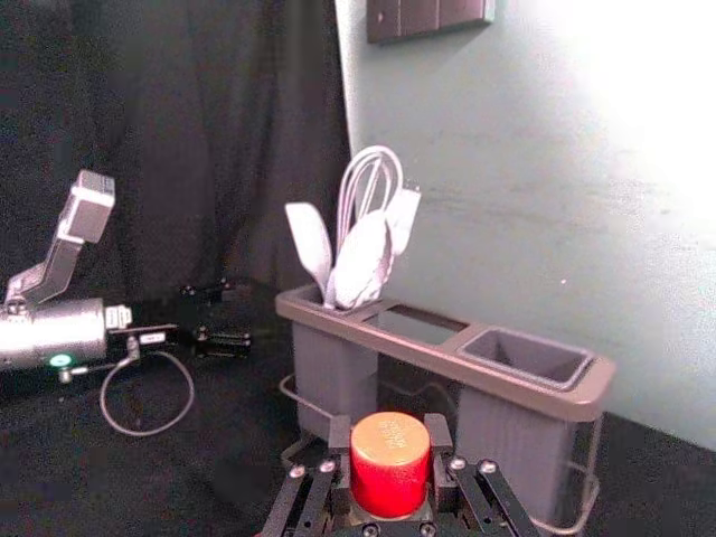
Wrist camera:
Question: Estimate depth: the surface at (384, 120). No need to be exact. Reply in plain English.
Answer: Around 0.95 metres.

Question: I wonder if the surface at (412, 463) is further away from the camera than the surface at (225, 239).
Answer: No

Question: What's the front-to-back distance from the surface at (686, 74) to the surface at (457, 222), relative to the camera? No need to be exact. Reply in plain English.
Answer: 0.30 metres.

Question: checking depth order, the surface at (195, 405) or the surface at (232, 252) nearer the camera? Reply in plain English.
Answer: The surface at (195, 405) is nearer.

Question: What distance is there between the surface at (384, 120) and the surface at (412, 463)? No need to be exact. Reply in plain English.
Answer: 0.91 metres

